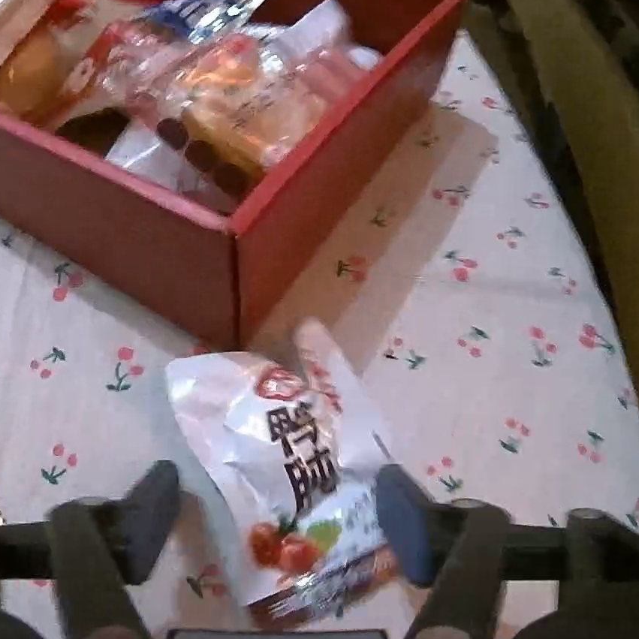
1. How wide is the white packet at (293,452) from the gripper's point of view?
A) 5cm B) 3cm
A) 5cm
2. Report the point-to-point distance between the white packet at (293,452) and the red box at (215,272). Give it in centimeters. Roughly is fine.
5cm
